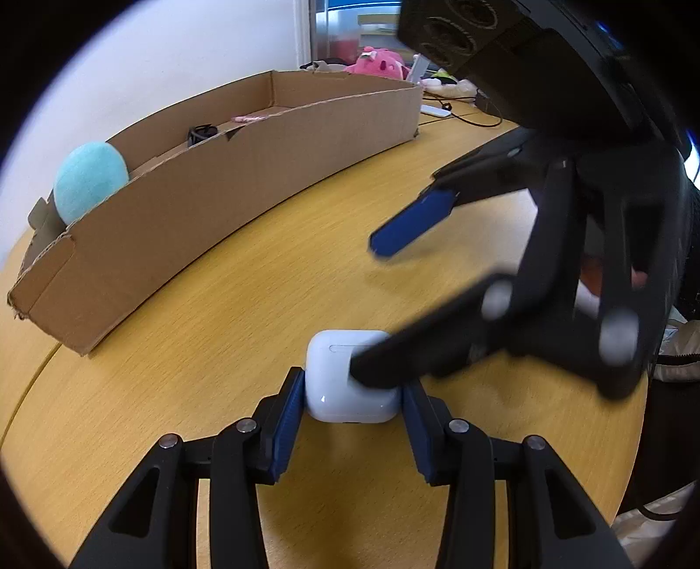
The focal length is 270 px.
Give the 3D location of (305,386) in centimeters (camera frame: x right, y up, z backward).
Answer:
(-2.0, -3.7, -11.4)

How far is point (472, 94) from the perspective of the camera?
514mm

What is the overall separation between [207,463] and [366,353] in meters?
0.064

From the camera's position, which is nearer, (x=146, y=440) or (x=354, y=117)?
(x=146, y=440)

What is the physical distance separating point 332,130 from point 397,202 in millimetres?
85

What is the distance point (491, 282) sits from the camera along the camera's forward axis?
0.060 metres

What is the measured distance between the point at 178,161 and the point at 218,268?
0.271ft

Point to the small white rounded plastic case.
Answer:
(350,383)

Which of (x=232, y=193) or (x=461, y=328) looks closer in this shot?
(x=461, y=328)

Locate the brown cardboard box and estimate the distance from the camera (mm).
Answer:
[245, 175], 161 mm

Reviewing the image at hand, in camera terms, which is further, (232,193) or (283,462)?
(232,193)

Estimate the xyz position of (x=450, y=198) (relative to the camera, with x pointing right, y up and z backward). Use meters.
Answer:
(0.055, 0.058, -0.135)

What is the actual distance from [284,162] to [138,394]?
190 millimetres

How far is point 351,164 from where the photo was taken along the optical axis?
25.2cm

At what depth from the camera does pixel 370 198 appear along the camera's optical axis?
222mm

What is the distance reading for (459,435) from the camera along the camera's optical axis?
0.230 ft

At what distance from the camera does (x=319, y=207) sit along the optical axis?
21.4cm

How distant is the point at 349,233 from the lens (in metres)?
0.195

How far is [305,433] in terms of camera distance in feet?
0.387
